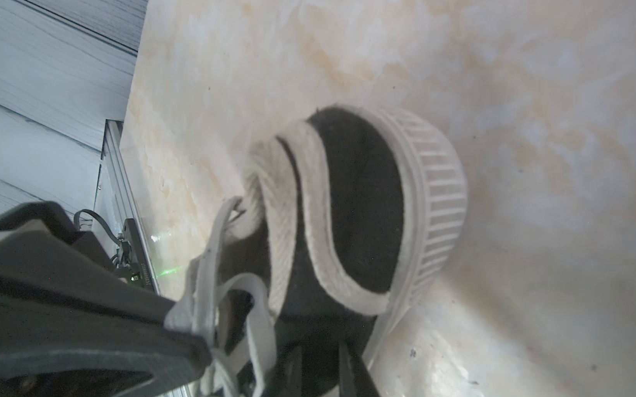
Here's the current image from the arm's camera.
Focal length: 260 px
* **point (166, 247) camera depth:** 31.8 centimeters
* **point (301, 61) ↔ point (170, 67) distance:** 21.1 centimeters
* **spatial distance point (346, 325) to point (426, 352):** 6.1 centimeters
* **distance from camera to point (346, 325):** 8.2 centimeters
